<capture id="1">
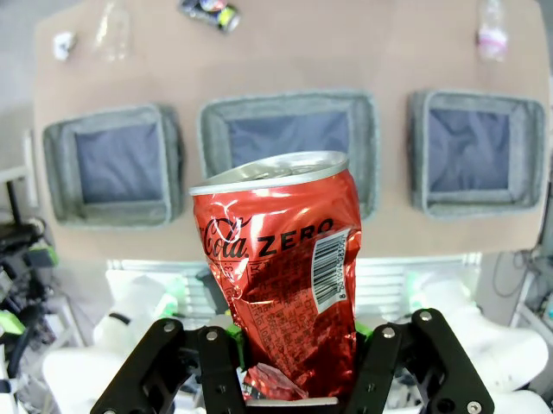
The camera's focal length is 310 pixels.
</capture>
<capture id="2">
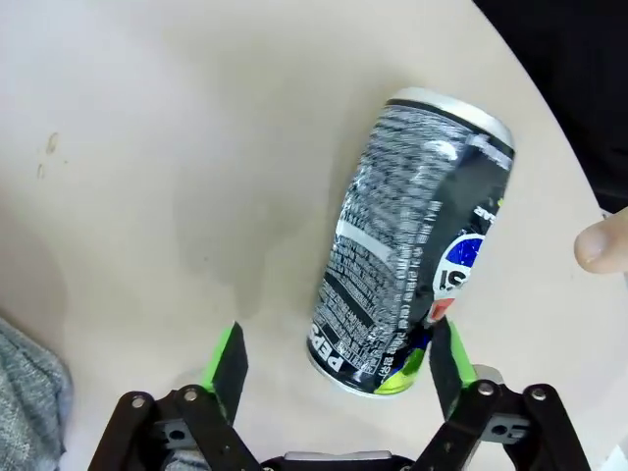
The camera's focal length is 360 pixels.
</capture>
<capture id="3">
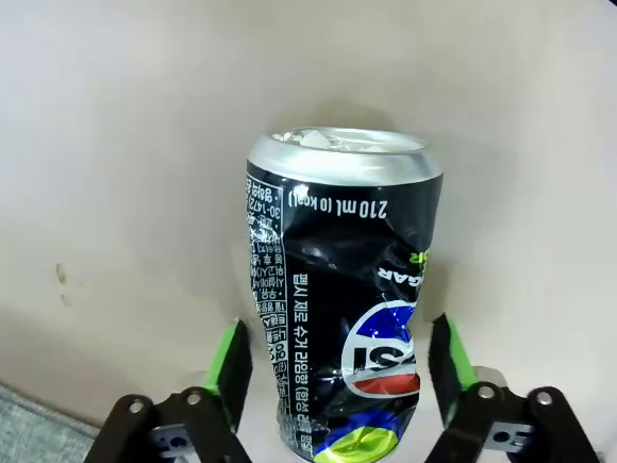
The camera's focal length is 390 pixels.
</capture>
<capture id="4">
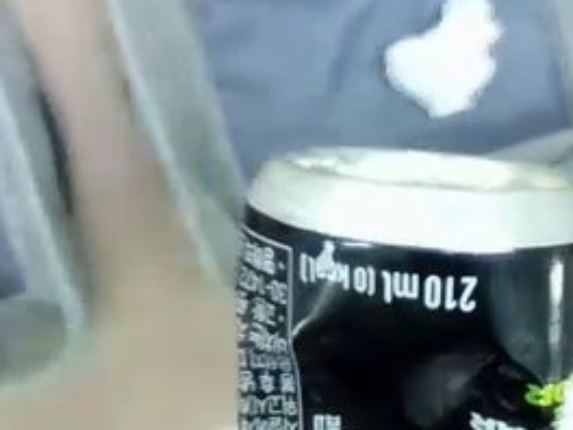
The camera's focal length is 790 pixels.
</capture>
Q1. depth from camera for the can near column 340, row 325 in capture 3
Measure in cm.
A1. 10.3 centimeters

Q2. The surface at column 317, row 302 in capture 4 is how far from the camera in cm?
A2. 10.5 centimeters

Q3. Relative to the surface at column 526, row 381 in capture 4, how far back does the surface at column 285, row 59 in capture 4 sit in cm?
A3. 35.8 centimeters

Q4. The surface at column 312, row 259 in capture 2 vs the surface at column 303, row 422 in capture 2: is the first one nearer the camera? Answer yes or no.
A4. yes

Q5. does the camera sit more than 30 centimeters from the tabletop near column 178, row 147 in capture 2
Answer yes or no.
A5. no

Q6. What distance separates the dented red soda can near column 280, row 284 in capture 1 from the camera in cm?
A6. 10.1 centimeters

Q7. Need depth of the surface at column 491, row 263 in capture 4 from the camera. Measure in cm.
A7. 10.1 centimeters

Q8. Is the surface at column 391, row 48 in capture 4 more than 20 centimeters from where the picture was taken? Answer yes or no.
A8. yes

